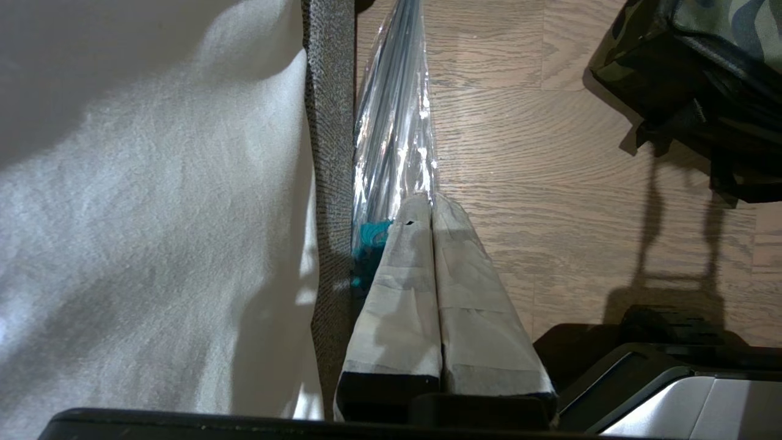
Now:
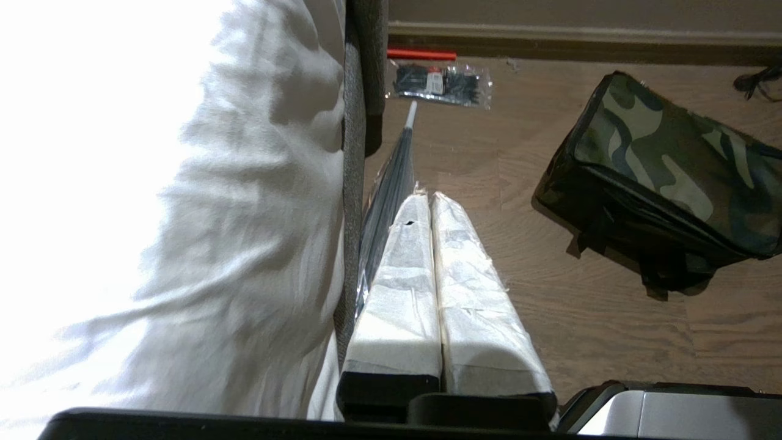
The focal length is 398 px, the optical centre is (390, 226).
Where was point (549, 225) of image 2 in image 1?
[602, 111]
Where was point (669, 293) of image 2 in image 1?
[741, 201]
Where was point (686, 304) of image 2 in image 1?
[758, 212]
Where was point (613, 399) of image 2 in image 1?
[673, 386]
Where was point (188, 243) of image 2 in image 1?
out of view
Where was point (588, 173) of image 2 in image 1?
[687, 47]
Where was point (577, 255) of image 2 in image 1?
[632, 151]
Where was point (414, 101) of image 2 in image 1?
out of view
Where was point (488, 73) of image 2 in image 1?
out of view
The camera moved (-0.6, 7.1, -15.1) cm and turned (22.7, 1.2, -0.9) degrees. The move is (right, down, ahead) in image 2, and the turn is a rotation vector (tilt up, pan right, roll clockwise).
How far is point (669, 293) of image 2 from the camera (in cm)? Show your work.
In image 1: (741, 201)
Lens distortion: small
With the camera's turn undone = (741, 201) rotated by (-22.7, -1.2, 0.9) degrees = (745, 369)
Disparity in x = 745 − 669 = 76 px
Pixels from centre = 745 − 390 = 355 px
Depth = (focal length × move right − pixels from centre × move ahead) / disparity = (398 × (-0.6) − 355 × (-15.1)) / 76 = (-238.8 − (-5360.5)) / 76 = 5121.7 / 76 = 67.4 cm
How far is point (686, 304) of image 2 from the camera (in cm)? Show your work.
In image 1: (758, 212)
Lens distortion: small
With the camera's turn undone = (758, 212) rotated by (-22.7, -1.2, 0.9) degrees = (767, 381)
Disparity in x = 767 − 686 = 81 px
Pixels from centre = 767 − 390 = 377 px
Depth = (focal length × move right − pixels from centre × move ahead) / disparity = (398 × (-0.6) − 377 × (-15.1)) / 81 = (-238.8 − (-5692.7)) / 81 = 5453.9 / 81 = 67.3 cm
